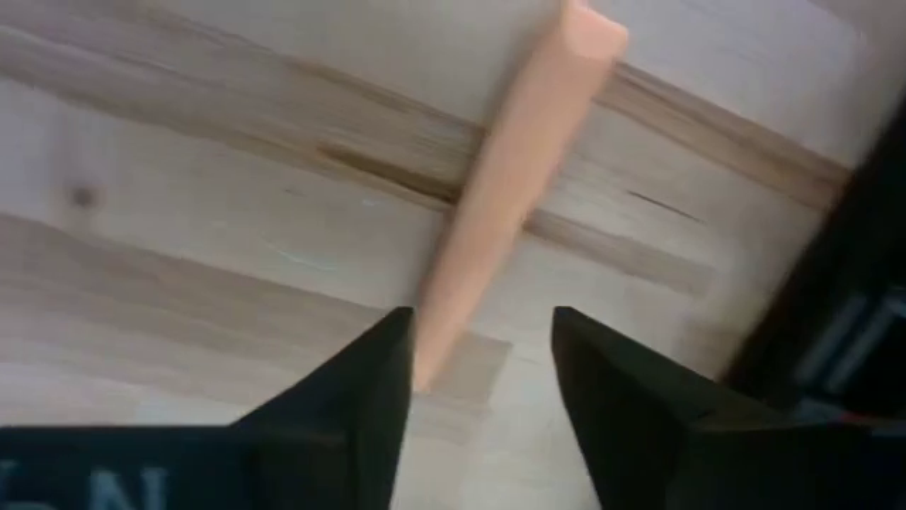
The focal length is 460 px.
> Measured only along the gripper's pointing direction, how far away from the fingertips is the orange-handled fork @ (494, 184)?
3.2 centimeters
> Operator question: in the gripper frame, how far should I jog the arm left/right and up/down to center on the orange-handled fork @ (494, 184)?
right by 0.2 centimeters, then up by 2.8 centimeters
